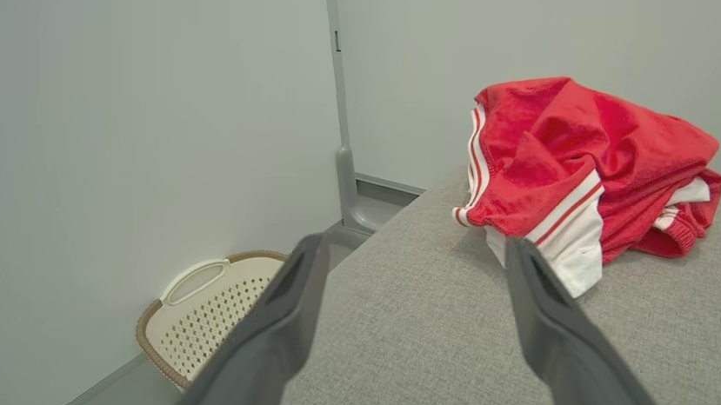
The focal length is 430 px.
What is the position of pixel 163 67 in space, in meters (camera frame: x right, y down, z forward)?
(-0.240, -0.166, 0.553)

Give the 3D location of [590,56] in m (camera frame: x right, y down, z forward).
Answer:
(0.412, -0.262, 0.735)

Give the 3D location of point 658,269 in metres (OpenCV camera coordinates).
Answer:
(0.227, 0.051, 0.300)

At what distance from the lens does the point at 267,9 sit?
2.147ft

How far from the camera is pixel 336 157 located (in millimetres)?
864

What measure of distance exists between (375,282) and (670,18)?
678mm

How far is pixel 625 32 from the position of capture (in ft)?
2.263

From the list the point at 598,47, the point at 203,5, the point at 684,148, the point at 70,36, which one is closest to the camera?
the point at 684,148

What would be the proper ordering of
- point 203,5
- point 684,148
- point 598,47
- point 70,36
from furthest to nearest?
point 598,47 > point 203,5 > point 70,36 > point 684,148

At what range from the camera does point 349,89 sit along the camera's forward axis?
3.490 ft

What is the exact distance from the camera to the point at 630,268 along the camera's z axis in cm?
30.5

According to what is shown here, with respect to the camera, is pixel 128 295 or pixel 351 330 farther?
pixel 128 295

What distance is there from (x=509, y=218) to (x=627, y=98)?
60.6cm

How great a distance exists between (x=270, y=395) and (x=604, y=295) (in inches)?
11.24

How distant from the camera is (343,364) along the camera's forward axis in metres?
0.277

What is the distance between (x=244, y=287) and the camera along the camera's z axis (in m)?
0.725

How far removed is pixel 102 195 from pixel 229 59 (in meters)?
0.247

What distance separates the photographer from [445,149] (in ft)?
3.233

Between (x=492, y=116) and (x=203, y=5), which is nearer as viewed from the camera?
(x=492, y=116)

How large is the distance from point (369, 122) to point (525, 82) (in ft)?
2.330

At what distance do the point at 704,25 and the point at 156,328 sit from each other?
0.939 metres

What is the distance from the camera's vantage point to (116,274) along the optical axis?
56.2 cm
